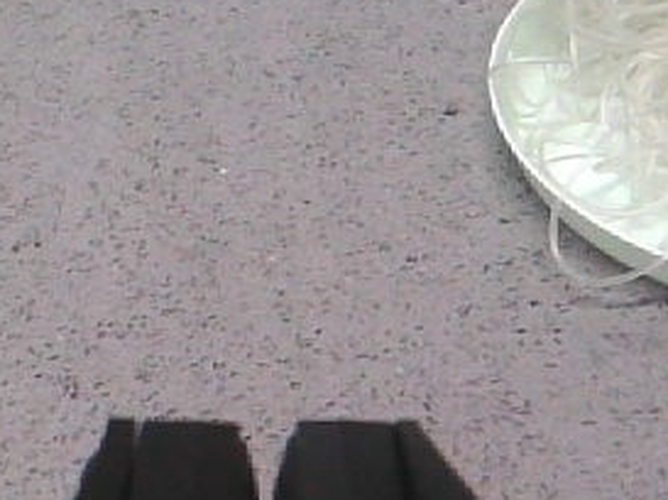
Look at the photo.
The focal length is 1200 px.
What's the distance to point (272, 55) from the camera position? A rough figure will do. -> 17 inches
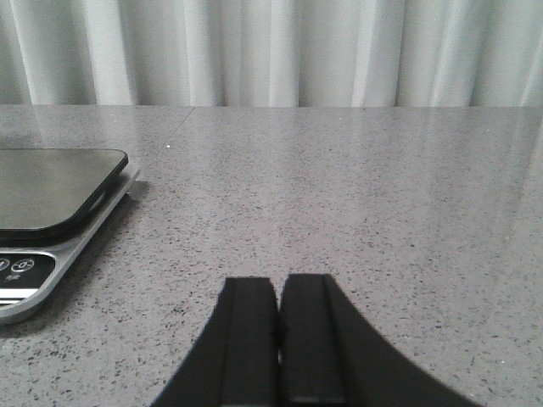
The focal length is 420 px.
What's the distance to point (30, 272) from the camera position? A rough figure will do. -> 10 inches
